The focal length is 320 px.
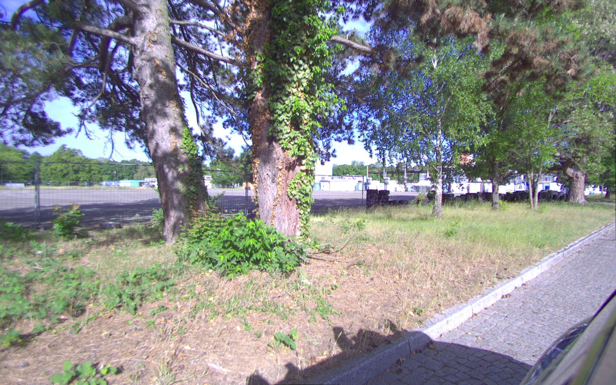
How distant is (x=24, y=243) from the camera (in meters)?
5.68

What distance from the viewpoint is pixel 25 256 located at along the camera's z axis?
479 cm

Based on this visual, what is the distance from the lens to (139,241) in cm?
646

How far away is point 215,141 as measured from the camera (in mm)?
11656

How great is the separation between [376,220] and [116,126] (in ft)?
31.3

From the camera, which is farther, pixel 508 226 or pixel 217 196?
pixel 217 196

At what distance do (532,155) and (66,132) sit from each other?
2173 centimetres

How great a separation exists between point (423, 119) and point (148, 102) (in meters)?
10.6

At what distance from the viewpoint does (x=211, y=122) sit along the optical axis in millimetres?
10731

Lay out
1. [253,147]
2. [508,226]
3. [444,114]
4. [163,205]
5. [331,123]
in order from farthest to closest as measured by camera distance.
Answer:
[444,114], [331,123], [508,226], [163,205], [253,147]

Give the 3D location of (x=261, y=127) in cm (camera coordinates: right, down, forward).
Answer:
(-64, -88, 480)

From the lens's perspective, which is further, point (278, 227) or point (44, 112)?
point (44, 112)

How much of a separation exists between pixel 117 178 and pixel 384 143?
10.4 metres

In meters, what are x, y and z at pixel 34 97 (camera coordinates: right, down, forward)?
(-6.74, -2.21, 7.96)

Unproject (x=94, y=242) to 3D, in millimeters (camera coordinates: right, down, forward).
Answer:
(-4150, 1027, 6319)

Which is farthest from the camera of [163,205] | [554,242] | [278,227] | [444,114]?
[444,114]

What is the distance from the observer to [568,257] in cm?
742

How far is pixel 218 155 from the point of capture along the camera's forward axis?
11.2 metres

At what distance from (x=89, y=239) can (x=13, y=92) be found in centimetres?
584

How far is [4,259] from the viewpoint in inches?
189

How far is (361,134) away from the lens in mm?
13071

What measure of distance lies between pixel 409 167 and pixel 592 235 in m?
5.98

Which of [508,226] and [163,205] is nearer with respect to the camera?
[163,205]
